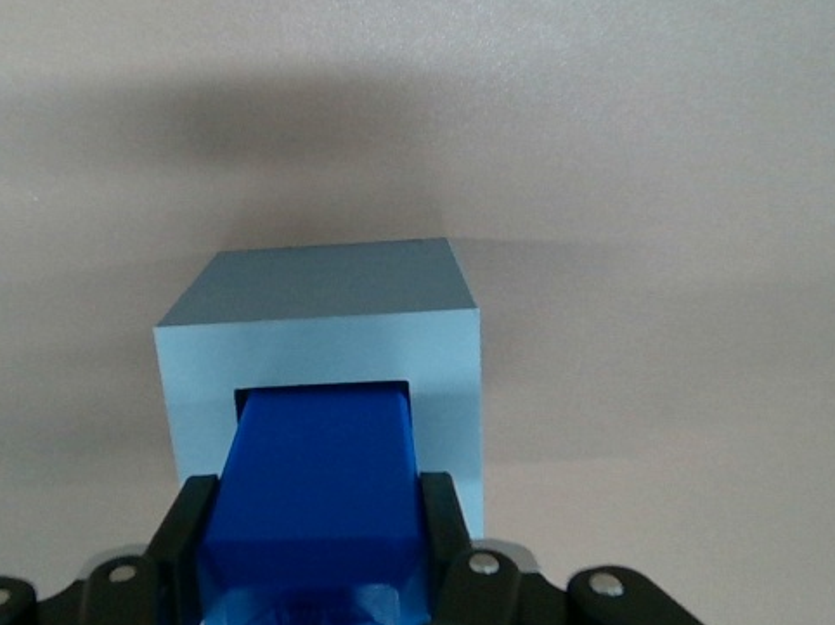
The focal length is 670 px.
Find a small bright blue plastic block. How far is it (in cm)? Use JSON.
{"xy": [314, 575], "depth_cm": 12.2}
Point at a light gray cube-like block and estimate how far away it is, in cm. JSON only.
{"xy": [371, 310], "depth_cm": 18.9}
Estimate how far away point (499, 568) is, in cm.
10.3
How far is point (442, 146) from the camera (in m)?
0.252
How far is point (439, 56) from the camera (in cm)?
24.3
